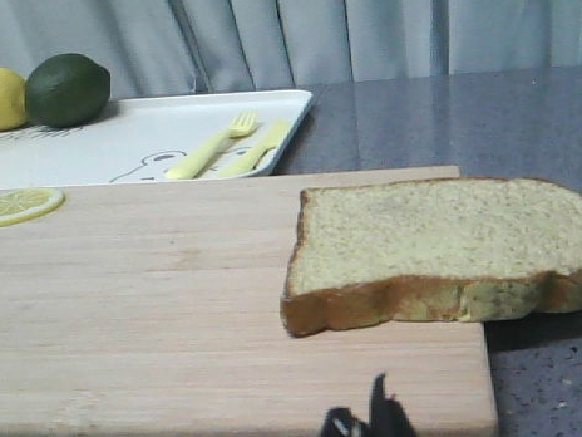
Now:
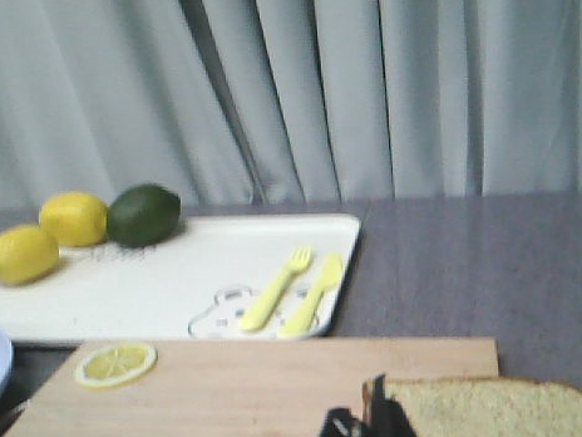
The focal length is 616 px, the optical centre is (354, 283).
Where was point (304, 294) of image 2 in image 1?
[243, 152]
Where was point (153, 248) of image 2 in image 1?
[80, 127]
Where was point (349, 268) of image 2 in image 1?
[298, 133]
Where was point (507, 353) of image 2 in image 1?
hidden
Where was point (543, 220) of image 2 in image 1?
[514, 89]
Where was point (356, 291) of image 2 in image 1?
[305, 149]
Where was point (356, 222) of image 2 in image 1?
[308, 95]
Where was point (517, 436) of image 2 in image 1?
[482, 221]
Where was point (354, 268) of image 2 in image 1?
[304, 133]
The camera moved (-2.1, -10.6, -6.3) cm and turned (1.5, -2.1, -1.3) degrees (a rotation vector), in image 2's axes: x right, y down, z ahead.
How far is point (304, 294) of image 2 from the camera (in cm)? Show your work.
Same point in image 1: (243, 152)
Lens distortion: small
Without the rotation = (243, 152) rotated by (-1.5, 2.1, 1.3) degrees = (269, 167)
Parallax in y = 167 - 294 = -127 px
Pixels from centre = 167 - 283 = -116 px
Depth = (focal length × move down - pixels from centre × move ahead) / parallax = (616 × (-10.6) - (-116) × (-6.3)) / (-127) = (-6529.6 - 730.8) / (-127) = -7260.4 / (-127) = 57.2 cm
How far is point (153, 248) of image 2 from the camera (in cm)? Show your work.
Same point in image 1: (80, 127)
Lens distortion: small
Without the rotation = (80, 127) rotated by (-1.5, 2.1, 1.3) degrees = (112, 141)
Parallax in y = 141 - 248 = -107 px
Pixels from centre = 141 - 283 = -142 px
Depth = (focal length × move down - pixels from centre × move ahead) / parallax = (616 × (-10.6) - (-142) × (-6.3)) / (-107) = (-6529.6 - 894.6) / (-107) = -7424.2 / (-107) = 69.4 cm
